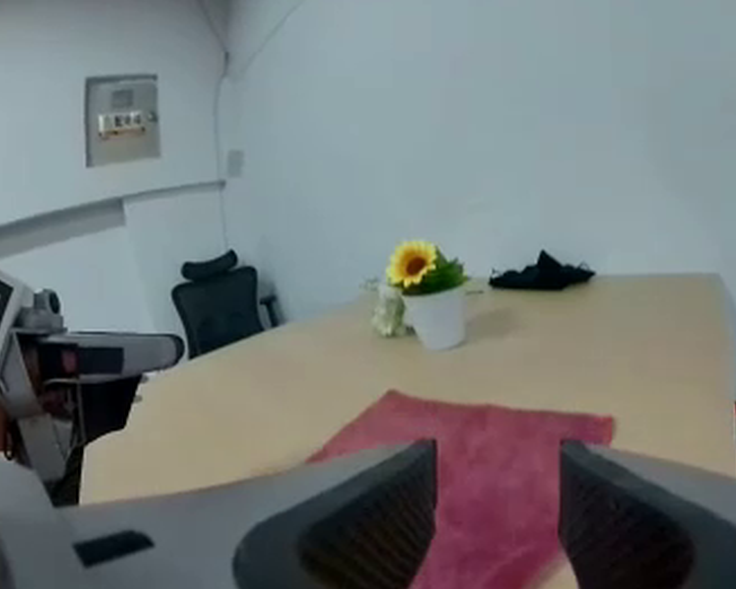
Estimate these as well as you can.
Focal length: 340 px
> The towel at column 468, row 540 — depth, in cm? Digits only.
20.4
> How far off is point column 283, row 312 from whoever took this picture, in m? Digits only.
2.242
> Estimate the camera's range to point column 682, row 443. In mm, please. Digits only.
187
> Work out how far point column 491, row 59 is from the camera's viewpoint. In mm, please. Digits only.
779
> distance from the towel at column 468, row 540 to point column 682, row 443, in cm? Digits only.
19.2
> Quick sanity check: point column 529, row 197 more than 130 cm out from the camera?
no
